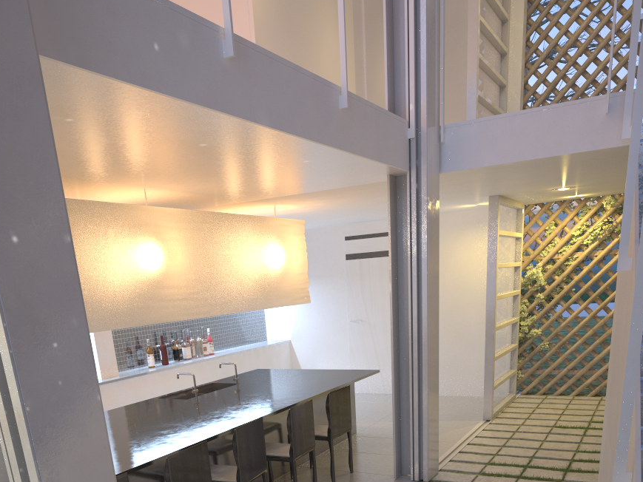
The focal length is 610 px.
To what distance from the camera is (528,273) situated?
440 cm

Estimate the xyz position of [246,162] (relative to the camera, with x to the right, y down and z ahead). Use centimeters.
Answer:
(-24, -22, 214)

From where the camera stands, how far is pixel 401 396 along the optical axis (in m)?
2.62

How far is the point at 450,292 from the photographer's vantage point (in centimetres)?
445

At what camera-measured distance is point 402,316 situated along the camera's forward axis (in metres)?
2.64

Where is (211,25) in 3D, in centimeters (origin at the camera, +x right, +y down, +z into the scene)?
(-23, -41, 155)

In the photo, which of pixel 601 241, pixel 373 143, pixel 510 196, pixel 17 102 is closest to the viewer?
pixel 17 102

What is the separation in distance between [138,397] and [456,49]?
9.47 feet

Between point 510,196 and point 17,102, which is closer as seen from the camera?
point 17,102

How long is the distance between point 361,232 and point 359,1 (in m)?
1.36

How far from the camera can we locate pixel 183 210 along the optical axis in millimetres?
2630

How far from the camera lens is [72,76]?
124 cm

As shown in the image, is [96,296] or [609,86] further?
[609,86]

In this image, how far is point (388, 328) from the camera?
4648 mm

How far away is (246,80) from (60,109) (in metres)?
0.43

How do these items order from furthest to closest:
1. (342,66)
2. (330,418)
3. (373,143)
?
(330,418), (373,143), (342,66)

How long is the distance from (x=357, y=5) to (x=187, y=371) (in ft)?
7.19

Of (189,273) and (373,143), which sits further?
(189,273)

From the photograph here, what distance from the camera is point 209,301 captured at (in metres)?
2.70

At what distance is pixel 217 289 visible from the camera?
9.06 feet

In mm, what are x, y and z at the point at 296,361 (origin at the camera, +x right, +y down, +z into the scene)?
(-203, 916, 5015)

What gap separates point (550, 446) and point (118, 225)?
7.21ft

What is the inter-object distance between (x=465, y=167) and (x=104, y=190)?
1356 mm
